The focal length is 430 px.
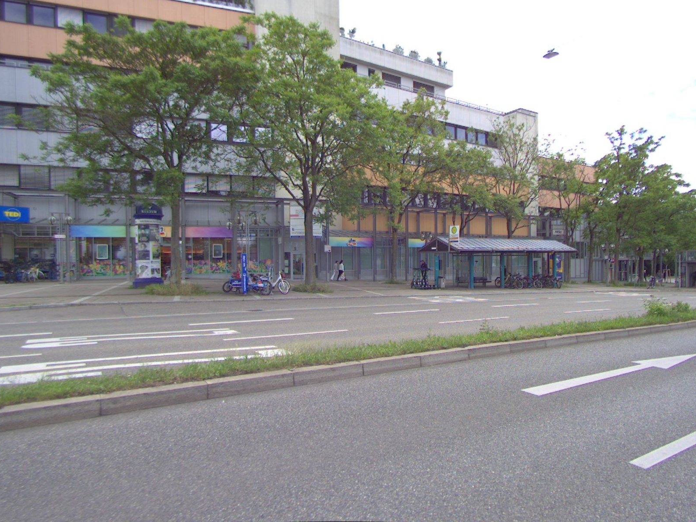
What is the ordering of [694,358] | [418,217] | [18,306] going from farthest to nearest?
[418,217] → [18,306] → [694,358]

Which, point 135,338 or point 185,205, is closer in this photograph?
point 135,338

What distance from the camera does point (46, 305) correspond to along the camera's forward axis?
14023mm

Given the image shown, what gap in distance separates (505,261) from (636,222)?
63.1 ft

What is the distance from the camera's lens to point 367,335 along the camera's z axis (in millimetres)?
8775

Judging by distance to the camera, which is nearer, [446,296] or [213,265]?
[446,296]

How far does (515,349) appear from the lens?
23.9 ft

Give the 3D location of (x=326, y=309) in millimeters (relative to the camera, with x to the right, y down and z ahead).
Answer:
(-755, 1597, 14693)

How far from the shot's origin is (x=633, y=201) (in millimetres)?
37611

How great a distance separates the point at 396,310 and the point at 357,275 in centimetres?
2153

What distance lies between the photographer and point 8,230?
84.8 ft

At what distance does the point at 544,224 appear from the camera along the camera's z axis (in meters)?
46.8

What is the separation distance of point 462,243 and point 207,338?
2193 centimetres

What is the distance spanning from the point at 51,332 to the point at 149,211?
44.7 ft

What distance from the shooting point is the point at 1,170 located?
27220 mm

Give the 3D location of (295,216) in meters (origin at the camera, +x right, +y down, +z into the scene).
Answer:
(-3.75, -3.01, 30.33)

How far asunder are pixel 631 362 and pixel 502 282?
2717 centimetres

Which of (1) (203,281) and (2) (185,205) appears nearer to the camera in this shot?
(1) (203,281)

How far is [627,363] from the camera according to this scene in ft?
21.5

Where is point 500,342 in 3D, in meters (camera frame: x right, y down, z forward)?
(2.54, 1.32, 7.20)

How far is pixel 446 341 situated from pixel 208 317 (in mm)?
7503

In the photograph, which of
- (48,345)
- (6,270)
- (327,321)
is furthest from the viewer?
(6,270)

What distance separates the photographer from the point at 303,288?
2223 cm
